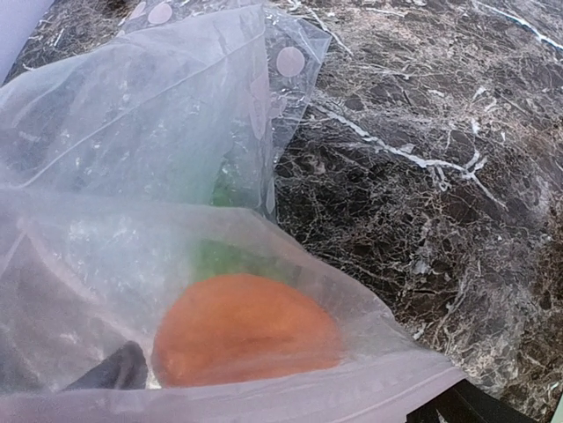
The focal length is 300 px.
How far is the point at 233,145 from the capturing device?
24.3 cm

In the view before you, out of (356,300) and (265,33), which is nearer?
(356,300)

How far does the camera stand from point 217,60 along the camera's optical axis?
24.7 cm

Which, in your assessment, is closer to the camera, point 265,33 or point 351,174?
point 351,174

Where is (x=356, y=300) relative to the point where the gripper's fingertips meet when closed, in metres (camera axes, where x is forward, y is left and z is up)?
(0.114, -0.060, -0.013)

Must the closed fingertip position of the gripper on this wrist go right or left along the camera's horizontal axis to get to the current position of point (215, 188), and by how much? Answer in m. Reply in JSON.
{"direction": "left", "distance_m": 0.046}

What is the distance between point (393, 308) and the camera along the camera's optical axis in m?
0.20

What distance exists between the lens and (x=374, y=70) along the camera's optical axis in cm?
24.6

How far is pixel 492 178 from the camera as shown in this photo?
210 millimetres

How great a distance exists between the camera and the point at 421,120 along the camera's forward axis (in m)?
0.23

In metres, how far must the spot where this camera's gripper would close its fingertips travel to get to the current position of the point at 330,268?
0.13

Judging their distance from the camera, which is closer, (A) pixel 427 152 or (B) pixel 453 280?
(B) pixel 453 280

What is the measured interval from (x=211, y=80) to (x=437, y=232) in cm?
22.7

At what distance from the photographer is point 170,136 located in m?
0.24

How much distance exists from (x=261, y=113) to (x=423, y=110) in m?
0.14

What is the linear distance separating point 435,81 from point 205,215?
239mm

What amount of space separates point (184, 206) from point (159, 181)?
31 millimetres

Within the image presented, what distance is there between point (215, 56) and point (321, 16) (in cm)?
12.3

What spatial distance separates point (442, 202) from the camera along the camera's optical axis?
0.703 ft

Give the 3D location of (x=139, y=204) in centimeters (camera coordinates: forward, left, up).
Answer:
(23.4, 11.1, 0.6)

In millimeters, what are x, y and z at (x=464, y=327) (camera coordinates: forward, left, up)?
(191, -150, -90)

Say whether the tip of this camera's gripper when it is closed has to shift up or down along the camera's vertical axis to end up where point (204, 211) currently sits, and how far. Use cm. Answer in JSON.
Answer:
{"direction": "up", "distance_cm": 5.3}

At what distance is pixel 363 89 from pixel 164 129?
6.97 inches

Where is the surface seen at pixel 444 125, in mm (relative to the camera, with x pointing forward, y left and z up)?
(226, -149, 75)

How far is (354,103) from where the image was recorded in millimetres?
242
